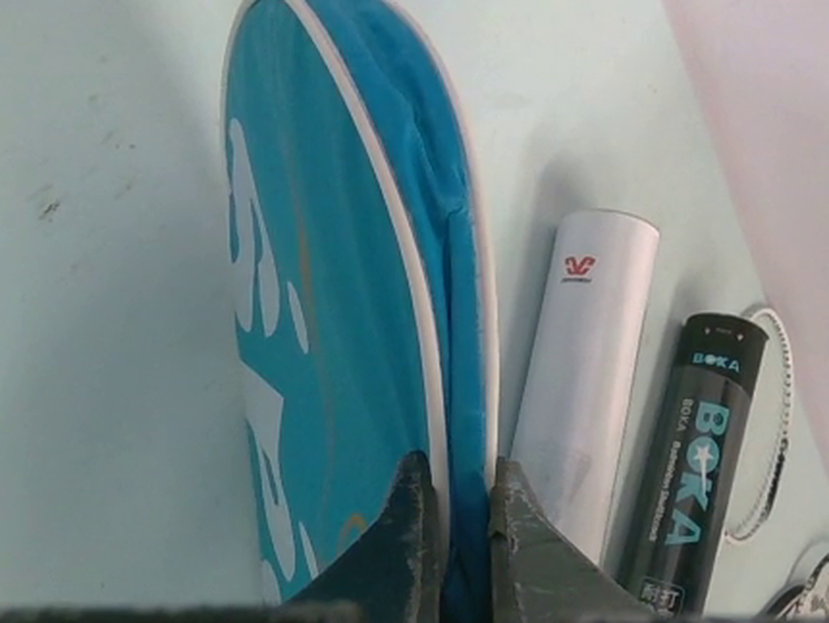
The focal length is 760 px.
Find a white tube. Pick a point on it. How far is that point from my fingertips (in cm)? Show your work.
Where the fingertips would meet: pixel (471, 477), depth ≈ 14.9 cm
White tube: pixel (579, 380), depth ≈ 44.8 cm
Forward = object depth − fingertip depth = 44.8 − 14.9 = 29.9 cm
Right of the fingertips ≈ 6.0 cm
Down from the fingertips ≈ -2.2 cm
Total distance = √(forward² + right² + down²) = √(29.9² + 6.0² + (-2.2)²) = 30.6 cm
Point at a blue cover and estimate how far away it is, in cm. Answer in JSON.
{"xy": [340, 348], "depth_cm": 17.4}
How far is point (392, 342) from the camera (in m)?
0.143
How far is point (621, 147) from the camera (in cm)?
55.1
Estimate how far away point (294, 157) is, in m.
0.181
